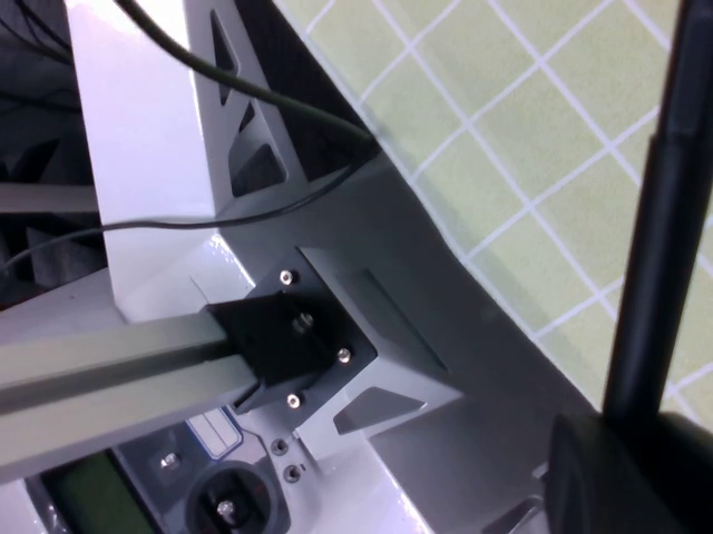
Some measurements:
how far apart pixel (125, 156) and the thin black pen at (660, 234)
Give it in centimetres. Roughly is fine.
around 33 centimetres

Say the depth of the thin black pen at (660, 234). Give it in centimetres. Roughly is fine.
around 9 centimetres

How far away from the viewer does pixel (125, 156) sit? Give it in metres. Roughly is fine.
around 0.37 metres

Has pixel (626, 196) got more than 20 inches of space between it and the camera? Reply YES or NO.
NO

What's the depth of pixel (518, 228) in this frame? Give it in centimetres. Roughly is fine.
around 28 centimetres

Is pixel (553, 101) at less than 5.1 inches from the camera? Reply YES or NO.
NO

